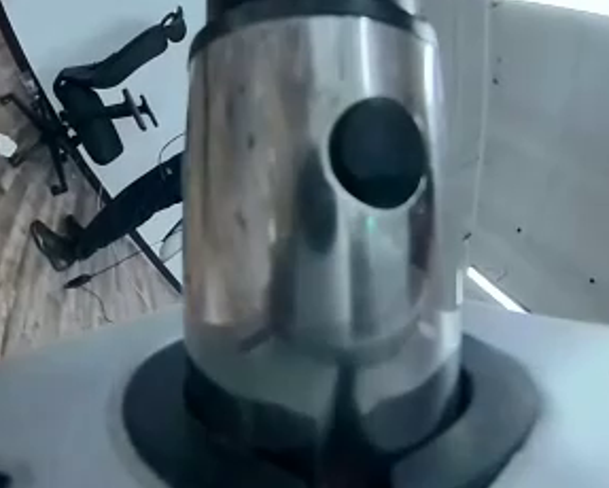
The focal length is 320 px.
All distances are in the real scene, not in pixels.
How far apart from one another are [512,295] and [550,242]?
3.877 feet

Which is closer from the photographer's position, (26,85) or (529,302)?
(26,85)

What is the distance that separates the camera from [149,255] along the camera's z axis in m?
3.052

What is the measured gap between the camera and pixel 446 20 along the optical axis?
2.145 metres

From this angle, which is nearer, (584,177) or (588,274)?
(584,177)

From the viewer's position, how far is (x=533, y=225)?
10.490 ft

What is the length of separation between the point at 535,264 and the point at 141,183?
4.095 meters

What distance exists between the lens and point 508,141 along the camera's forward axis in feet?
9.483

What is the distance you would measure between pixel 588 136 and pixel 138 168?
3798 millimetres

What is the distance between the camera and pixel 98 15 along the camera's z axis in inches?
59.64

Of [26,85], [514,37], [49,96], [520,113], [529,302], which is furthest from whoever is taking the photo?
[529,302]

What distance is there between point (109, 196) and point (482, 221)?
13.669 feet

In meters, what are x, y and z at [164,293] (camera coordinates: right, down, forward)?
(-1.456, 0.581, 3.398)

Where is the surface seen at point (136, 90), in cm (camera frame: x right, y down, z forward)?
(-122.5, -101.5, 194.2)

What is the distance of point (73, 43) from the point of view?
5.165ft

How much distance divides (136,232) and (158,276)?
61.6cm

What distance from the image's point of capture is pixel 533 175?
2.853m

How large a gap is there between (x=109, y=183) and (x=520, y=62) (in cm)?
379.8

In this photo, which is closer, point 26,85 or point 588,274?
point 26,85

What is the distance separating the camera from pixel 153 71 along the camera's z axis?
189.1 cm

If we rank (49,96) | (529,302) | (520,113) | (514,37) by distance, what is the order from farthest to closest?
(529,302), (520,113), (514,37), (49,96)

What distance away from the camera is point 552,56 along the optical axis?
195.5cm

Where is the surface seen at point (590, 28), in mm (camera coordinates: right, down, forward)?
(2236, -1414, 1531)
